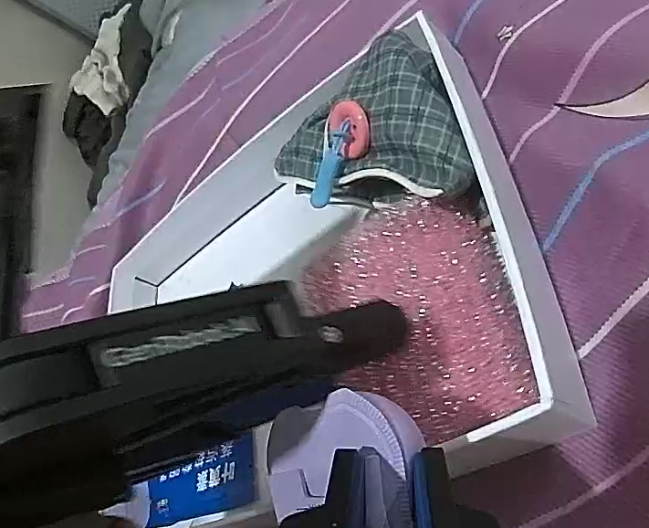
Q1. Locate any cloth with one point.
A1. [409, 118]

